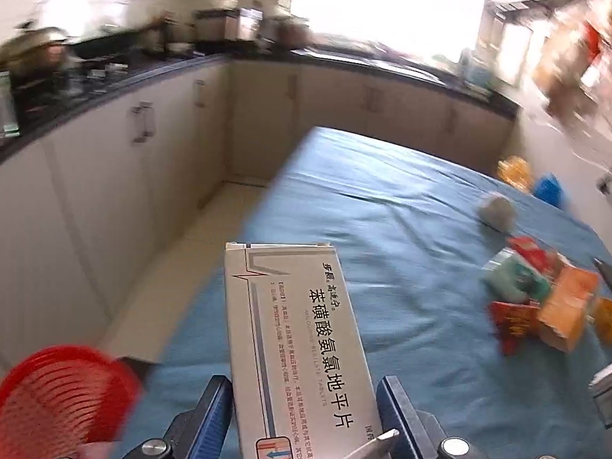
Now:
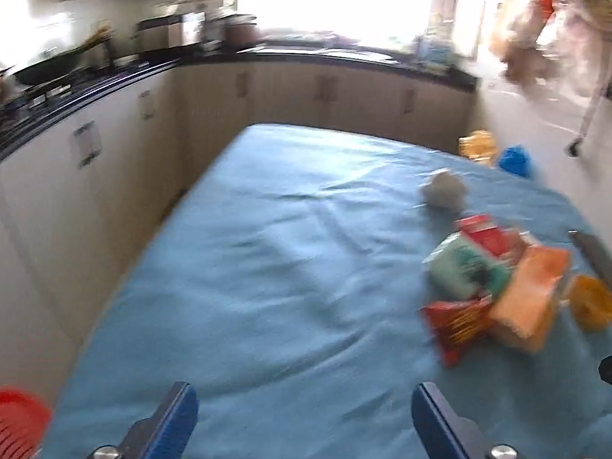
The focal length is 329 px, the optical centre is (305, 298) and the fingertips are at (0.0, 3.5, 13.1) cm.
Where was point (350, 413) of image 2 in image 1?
[435, 381]
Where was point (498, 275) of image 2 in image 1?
[543, 287]
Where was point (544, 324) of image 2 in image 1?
[576, 332]
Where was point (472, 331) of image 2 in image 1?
[524, 328]
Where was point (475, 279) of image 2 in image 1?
[524, 289]
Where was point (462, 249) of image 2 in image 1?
[517, 263]
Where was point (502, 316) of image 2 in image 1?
[546, 320]
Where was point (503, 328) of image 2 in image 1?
[547, 329]
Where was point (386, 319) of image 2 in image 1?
[457, 311]
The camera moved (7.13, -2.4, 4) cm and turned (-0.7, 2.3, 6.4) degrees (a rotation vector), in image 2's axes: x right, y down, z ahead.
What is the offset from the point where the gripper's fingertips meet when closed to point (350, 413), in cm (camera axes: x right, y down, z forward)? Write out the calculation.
Match in image 1: (435, 381)
Lens distortion: too large to triangulate
Depth: about 20.6 cm
Right of the camera: about 3.0 cm
Down from the camera: about 7.6 cm
Offset = (right, down, depth) - fingertips = (3.0, 7.6, 20.6) - (0.0, 3.5, 13.1) = (3.0, 4.1, 7.5) cm
Between the fingers? no
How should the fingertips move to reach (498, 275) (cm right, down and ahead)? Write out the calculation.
Match in image 1: (543, 287)
Lens distortion: too large to triangulate
Depth: about 26.6 cm
Right of the camera: about 17.9 cm
Down from the camera: about -2.1 cm
Offset = (right, down, depth) - fingertips = (17.9, -2.1, 26.6) - (0.0, 3.5, 13.1) = (17.9, -5.6, 13.5) cm
Between the fingers? no
